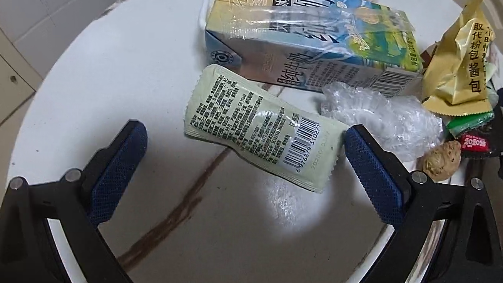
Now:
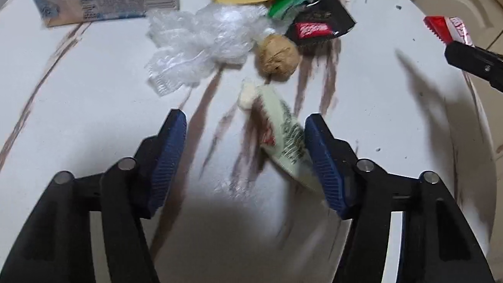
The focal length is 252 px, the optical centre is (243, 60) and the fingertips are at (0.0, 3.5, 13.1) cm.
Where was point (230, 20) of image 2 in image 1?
[418, 124]
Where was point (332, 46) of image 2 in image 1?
[474, 163]
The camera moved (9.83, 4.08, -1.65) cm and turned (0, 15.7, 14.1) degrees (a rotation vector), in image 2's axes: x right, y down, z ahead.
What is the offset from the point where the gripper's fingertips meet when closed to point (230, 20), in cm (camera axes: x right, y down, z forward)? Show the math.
In image 1: (418, 124)
Lens distortion: too large to triangulate
Depth ≈ 17.9 cm
Right of the camera = (x − centre x) × depth / focal length = (230 − 243) × 17.9 / 252 = -0.9 cm
Down from the camera = (y − centre y) × depth / focal length = (20 − 60) × 17.9 / 252 = -2.8 cm
Offset = (right, down, depth) − fingertips = (-0.9, -2.8, 17.9) − (0.0, 3.5, 13.1) = (-0.9, -6.3, 4.8) cm
If I closed now, would that point be between the fingertips? no
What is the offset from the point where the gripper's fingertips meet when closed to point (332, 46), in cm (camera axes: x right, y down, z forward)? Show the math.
In image 1: (474, 163)
Lens distortion: too large to triangulate
Depth ≈ 21.4 cm
Right of the camera ≈ 7.9 cm
Down from the camera ≈ -1.3 cm
Offset = (right, down, depth) − fingertips = (7.9, -1.3, 21.4) − (0.0, 3.5, 13.1) = (7.9, -4.8, 8.3) cm
If I closed now, would that point be between the fingertips? no
